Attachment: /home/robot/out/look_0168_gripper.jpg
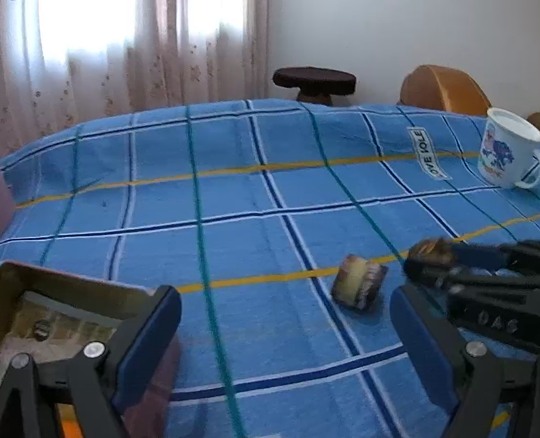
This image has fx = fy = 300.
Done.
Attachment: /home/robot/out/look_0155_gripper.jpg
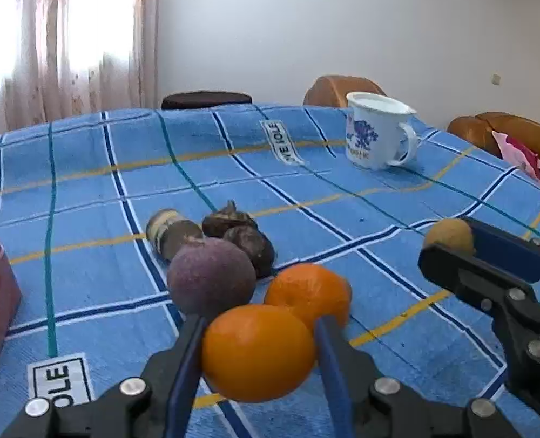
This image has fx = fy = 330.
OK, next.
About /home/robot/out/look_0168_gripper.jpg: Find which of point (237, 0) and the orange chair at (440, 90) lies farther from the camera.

Point (237, 0).

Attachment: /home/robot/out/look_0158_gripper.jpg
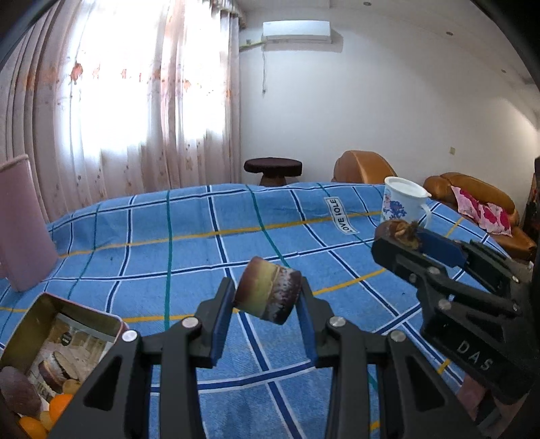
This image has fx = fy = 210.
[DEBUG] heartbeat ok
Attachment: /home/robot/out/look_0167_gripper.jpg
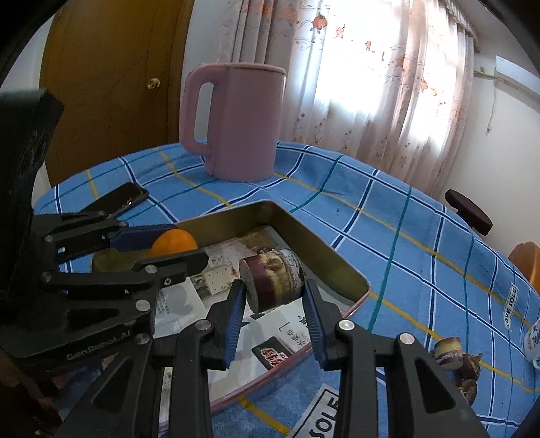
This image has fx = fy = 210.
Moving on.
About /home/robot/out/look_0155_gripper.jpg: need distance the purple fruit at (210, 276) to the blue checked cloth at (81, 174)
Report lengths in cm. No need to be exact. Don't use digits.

Twenty-nine centimetres.

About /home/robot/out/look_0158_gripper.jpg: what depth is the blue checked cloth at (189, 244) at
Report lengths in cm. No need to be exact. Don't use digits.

Thirty-one centimetres.

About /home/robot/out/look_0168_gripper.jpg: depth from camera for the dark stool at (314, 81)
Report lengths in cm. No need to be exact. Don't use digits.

One hundred eighty-two centimetres.

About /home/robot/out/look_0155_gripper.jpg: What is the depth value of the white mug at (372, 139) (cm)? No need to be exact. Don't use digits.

Forty-four centimetres.

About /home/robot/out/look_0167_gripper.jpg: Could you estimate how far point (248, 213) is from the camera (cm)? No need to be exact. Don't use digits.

Twenty-three centimetres.

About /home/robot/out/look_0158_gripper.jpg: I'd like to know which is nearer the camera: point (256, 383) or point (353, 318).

Point (256, 383).

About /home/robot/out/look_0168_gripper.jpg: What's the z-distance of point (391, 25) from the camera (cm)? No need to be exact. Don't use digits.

One hundred eighty-two centimetres.

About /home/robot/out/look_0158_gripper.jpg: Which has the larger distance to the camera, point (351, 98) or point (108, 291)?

Point (351, 98).

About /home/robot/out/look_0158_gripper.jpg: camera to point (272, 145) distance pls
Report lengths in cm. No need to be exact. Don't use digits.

Two hundred thirty-seven centimetres.

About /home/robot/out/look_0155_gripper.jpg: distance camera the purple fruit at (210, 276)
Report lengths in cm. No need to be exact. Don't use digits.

Sixteen centimetres.

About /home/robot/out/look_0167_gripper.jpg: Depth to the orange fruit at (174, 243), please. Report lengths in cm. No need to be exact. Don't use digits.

Fourteen centimetres.

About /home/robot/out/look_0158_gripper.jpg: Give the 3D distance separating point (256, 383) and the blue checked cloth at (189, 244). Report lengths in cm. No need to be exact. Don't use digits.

Twenty-three centimetres.

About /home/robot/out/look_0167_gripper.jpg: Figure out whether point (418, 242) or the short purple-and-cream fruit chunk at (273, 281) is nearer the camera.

The short purple-and-cream fruit chunk at (273, 281).

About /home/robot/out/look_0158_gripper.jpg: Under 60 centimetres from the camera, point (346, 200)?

Yes.

